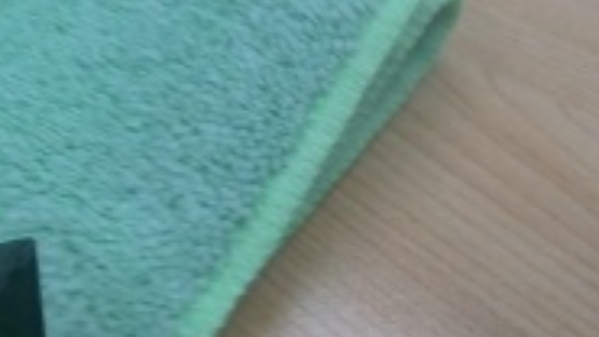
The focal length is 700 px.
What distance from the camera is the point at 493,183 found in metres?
0.135

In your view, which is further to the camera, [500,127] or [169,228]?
[500,127]

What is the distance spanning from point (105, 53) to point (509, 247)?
0.260 feet

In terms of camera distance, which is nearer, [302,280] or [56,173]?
[56,173]

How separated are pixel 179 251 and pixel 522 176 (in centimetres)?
6.9

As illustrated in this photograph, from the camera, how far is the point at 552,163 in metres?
0.137

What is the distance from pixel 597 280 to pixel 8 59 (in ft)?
0.345

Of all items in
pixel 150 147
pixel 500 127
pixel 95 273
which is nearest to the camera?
pixel 95 273

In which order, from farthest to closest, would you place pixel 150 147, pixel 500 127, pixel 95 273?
pixel 500 127
pixel 150 147
pixel 95 273

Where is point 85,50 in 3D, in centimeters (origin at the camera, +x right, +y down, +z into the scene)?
(-3.6, -2.0, 12.1)

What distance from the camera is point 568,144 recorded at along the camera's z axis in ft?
0.458

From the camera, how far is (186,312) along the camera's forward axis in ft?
0.296

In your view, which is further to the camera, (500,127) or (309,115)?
(500,127)

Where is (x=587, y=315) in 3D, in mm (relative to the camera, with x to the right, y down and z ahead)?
(49, 25, 119)

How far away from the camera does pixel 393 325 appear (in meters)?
0.118

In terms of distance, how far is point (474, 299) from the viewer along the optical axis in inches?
4.75

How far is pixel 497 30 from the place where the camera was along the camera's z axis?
15.7 centimetres

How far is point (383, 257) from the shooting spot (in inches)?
4.94

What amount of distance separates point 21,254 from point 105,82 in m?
0.044

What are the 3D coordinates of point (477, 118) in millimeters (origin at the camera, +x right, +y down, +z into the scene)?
(36, -10, 144)

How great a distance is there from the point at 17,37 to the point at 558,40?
109 mm

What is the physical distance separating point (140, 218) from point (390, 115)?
2.12 inches

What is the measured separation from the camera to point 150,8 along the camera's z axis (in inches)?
4.98
